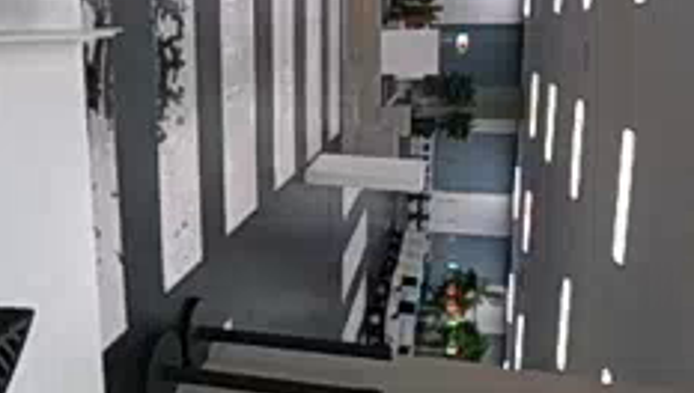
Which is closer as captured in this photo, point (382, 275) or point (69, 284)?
point (69, 284)

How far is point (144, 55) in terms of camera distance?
2.27 metres

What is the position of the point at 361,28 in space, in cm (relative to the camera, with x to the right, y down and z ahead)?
(15.4, -188.4, 715.1)

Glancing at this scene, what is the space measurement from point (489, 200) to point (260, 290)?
10966 millimetres

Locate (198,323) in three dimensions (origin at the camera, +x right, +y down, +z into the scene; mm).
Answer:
(-687, 578, 2955)

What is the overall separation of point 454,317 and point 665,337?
5.80 metres

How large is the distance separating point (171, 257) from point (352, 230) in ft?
17.20

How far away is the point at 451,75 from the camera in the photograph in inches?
550.36

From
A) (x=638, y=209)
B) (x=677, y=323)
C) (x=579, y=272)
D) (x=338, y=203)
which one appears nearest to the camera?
(x=677, y=323)

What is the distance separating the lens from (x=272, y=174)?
4.14 meters

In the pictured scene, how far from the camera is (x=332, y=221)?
6400 millimetres

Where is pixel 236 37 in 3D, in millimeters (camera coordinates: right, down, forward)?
(-577, -833, 3278)

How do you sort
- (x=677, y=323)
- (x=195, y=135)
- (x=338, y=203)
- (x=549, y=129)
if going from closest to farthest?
(x=195, y=135)
(x=677, y=323)
(x=338, y=203)
(x=549, y=129)

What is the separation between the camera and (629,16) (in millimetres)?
6286

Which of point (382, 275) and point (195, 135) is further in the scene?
point (382, 275)

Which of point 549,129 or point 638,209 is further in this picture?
point 549,129

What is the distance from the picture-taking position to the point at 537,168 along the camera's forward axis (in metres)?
11.74

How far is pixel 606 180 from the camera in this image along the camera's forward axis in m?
7.09

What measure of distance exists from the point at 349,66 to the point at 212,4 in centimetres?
403.4

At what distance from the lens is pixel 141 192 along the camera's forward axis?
233.4 centimetres

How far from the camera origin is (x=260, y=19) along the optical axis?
3.65m

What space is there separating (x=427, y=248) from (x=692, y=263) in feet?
28.77

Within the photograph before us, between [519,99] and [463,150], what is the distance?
1561 millimetres
